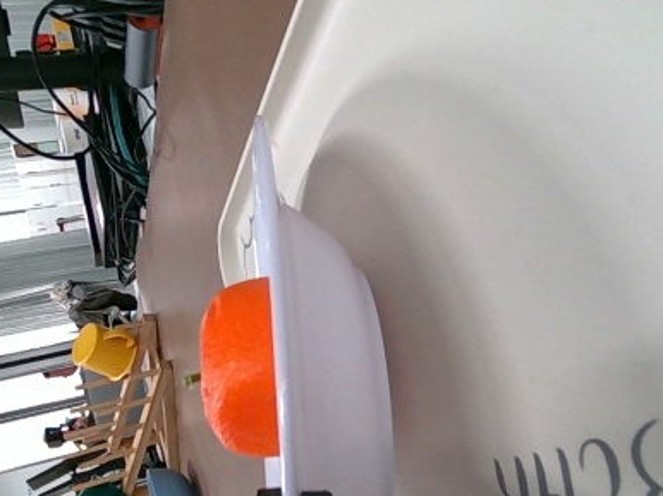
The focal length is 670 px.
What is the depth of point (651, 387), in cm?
14.4
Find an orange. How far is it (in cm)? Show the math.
Location: (237, 332)
Opposite edges: (233, 285), (241, 451)
Span in the image = sqrt((241 - 233)^2 + (451 - 285)^2) = 166 px
Physical span: about 6.2 cm
Distance from the camera = focal length * physical span / span in the image = 670 * 6.2 / 166 = 25.0 cm
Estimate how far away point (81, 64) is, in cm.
80.5
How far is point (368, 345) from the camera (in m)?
0.191
